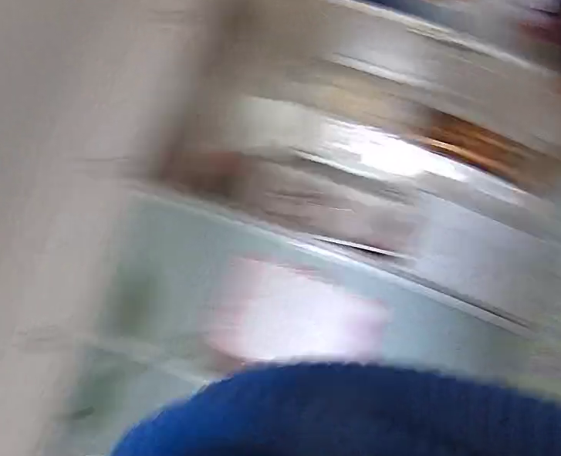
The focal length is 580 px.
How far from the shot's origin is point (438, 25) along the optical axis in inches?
99.59

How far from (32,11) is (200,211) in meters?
1.16

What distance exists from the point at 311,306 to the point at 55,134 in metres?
1.49

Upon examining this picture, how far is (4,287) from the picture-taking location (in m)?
2.53

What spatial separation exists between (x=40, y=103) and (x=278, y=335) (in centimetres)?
149.5

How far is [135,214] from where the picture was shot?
2.58 m

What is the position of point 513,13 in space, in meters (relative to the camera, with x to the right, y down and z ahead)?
(0.879, -0.812, 1.902)

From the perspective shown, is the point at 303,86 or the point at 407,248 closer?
the point at 407,248

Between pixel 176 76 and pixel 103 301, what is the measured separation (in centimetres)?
115.6

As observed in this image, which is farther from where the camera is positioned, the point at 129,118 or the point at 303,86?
the point at 303,86

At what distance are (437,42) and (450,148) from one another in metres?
0.83

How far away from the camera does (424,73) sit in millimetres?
2941

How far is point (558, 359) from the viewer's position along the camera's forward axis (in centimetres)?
110.6

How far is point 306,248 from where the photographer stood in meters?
2.50

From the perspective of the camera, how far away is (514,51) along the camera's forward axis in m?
2.43

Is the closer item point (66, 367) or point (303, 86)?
point (66, 367)

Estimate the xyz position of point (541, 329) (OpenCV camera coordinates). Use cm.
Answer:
(63.4, 21.1, 126.9)

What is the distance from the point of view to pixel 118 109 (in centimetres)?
268.0

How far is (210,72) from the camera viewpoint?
3.15 metres

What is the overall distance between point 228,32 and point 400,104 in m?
1.06

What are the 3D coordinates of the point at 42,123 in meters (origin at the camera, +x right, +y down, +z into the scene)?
(-1.080, -0.520, 2.507)
